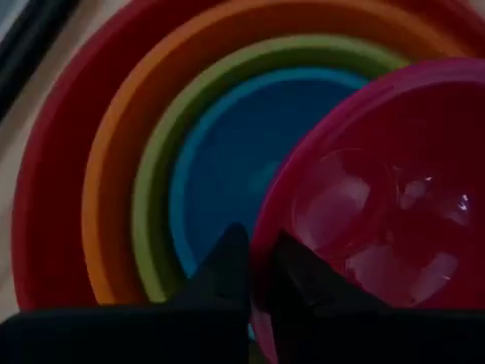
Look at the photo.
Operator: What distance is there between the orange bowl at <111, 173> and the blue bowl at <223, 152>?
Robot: 6.3 centimetres
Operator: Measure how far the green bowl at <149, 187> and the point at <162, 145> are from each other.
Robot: 2.2 centimetres
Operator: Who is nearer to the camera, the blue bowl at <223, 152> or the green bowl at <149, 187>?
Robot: the green bowl
